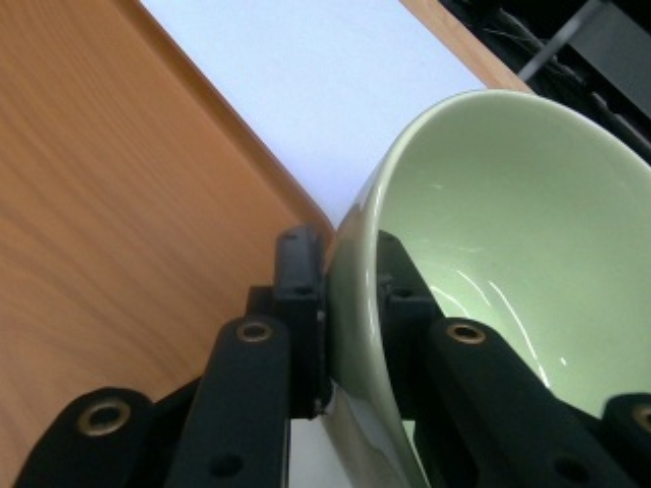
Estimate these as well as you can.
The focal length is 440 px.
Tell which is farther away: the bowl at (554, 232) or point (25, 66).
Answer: Point (25, 66)
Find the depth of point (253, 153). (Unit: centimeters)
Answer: Approximately 23.0 centimeters
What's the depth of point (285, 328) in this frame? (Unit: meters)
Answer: Approximately 0.073 meters
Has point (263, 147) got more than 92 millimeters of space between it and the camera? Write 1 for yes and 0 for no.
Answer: 1
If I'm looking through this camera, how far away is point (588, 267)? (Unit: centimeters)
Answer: Approximately 17.2 centimeters
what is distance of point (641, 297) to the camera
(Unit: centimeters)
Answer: Approximately 15.7 centimeters
